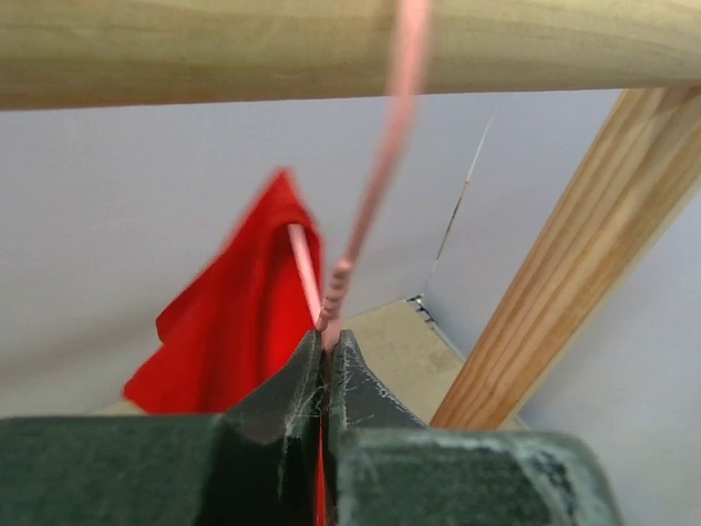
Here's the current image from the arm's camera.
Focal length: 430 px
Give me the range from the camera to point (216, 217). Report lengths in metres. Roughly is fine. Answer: 0.50 metres
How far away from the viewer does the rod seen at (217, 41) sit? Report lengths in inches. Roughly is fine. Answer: 2 inches
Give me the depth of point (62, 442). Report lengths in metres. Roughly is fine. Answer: 0.03 metres
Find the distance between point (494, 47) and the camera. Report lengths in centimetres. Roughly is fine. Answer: 8 centimetres
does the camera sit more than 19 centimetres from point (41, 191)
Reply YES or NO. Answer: YES
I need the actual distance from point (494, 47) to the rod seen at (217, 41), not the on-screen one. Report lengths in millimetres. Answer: 54 millimetres
